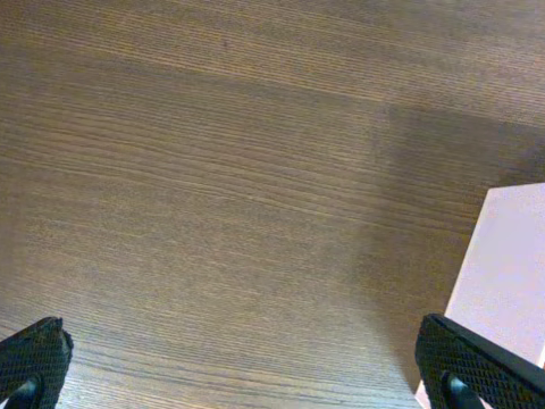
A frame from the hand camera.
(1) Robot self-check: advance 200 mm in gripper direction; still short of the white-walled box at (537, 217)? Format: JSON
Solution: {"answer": false}
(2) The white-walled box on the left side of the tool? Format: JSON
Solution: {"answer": false}
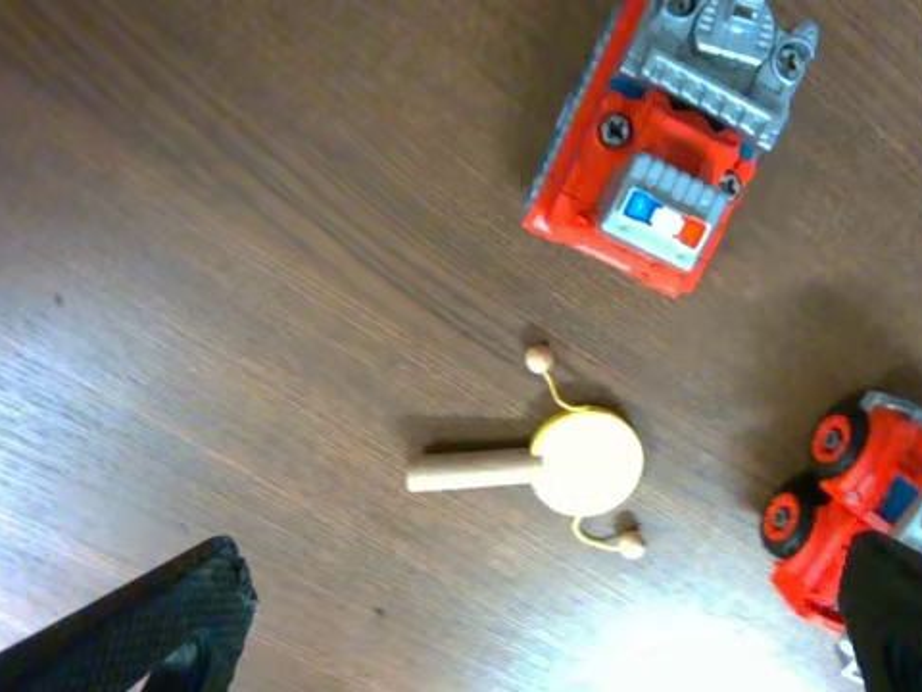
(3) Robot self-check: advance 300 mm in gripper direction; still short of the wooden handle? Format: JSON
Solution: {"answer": false}
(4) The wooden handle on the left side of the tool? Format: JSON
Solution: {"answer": true}
